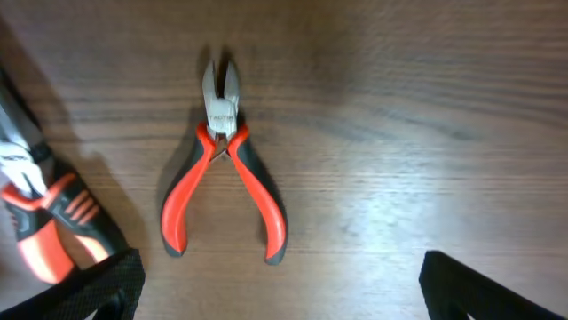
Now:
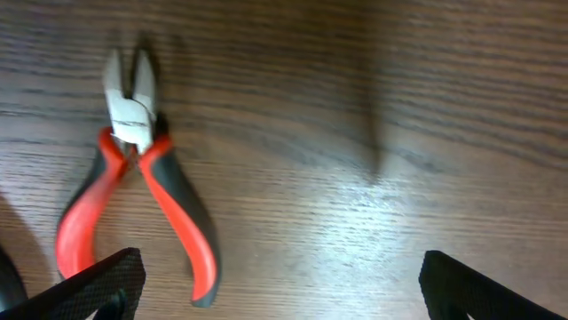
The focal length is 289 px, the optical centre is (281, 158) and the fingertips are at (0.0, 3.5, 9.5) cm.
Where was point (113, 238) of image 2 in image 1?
[200, 213]
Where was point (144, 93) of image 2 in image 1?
[231, 93]
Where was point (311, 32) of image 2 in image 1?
[356, 34]
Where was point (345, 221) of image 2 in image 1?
[389, 187]
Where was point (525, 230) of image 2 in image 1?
[548, 186]
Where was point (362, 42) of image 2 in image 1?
[398, 37]
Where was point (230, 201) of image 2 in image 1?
[293, 176]
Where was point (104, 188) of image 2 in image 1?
[199, 170]
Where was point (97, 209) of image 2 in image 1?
[193, 188]
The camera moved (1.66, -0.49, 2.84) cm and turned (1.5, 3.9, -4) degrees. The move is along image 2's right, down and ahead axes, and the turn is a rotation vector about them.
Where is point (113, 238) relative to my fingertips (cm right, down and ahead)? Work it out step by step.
In image 1: (200, 213)
Lens distortion: small
Without the rotation = (200, 213) rotated by (-1.5, -3.9, 4) degrees = (174, 216)
Disparity in x = 174 - 113 = 61 px
Pixels from centre = 174 - 281 = -107 px
Depth = (focal length * move right - pixels from centre * move ahead) / disparity = (289 * 1.66 - (-107) * 2.84) / 61 = (479.74 - (-303.88)) / 61 = 783.62 / 61 = 12.8 cm
Right of the camera = (x - centre x) * depth / focal length = (113 - 281) * 12.8 / 289 = -7.4 cm
Down from the camera = (y - centre y) * depth / focal length = (238 - 158) * 12.8 / 289 = 3.5 cm
From the fingertips = (right, down, depth) - fingertips = (-7.4, 3.5, 12.8) - (0.0, 3.5, 9.5) = (-7.4, 0.0, 3.3) cm
Is that point where the fingertips would close? no
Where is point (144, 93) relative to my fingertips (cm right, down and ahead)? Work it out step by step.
In image 1: (231, 93)
Lens distortion: small
Without the rotation = (231, 93) rotated by (-1.5, -3.9, 4) degrees = (215, 96)
Disparity in x = 215 - 144 = 71 px
Pixels from centre = 215 - 281 = -66 px
Depth = (focal length * move right - pixels from centre * move ahead) / disparity = (289 * 1.66 - (-66) * 2.84) / 71 = (479.74 - (-187.44)) / 71 = 667.18 / 71 = 9.4 cm
Right of the camera = (x - centre x) * depth / focal length = (144 - 281) * 9.4 / 289 = -4.5 cm
Down from the camera = (y - centre y) * depth / focal length = (93 - 158) * 9.4 / 289 = -2.1 cm
From the fingertips = (right, down, depth) - fingertips = (-4.5, -2.1, 9.4) - (0.0, 3.5, 9.5) = (-4.5, -5.6, -0.1) cm
Is that point where the fingertips would close? no
